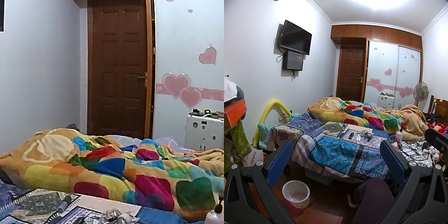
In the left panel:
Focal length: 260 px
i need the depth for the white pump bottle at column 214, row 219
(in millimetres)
~730 millimetres
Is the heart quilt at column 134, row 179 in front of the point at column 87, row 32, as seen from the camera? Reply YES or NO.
YES
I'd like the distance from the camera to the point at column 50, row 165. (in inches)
~41.6 inches
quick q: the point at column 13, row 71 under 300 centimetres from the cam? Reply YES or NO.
YES
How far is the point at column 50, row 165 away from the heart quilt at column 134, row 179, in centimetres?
~36.0 centimetres
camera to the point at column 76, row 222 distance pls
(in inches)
~27.1 inches
